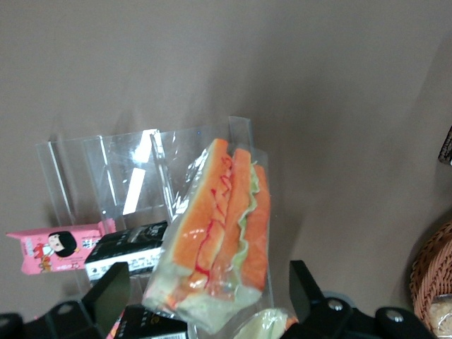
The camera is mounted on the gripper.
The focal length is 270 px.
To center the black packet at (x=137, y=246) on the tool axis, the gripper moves 7.1cm left and 2.4cm down.
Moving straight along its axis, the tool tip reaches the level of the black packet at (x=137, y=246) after 7.9cm.
